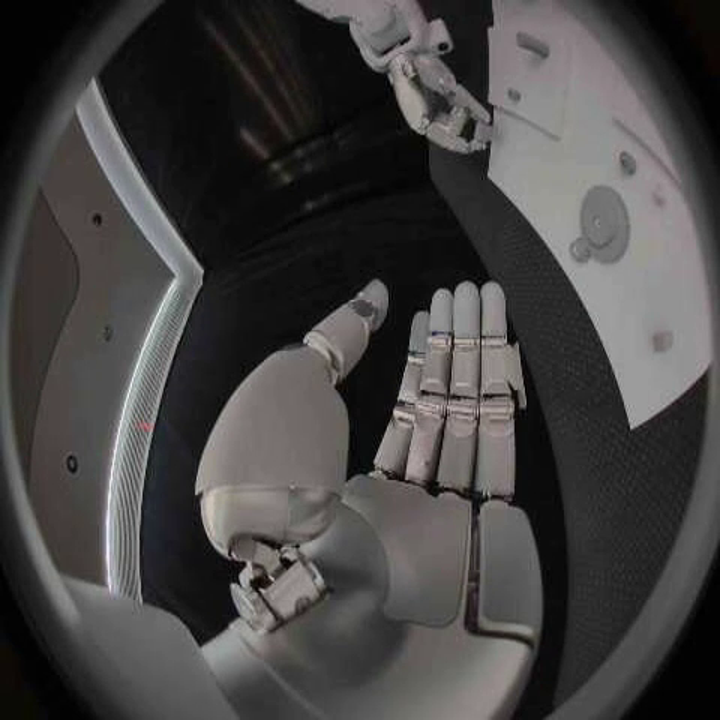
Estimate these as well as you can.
I'd like the distance from the camera to the spot at (204,356). [centimetres] Roughly is fine.
95 centimetres
Camera-to-spot at (239,308) range? [centimetres] Roughly is fine.
102 centimetres
Give the depth of the spot at (291,267) relative to the camera. [centimetres] Roughly is fine.
103 centimetres
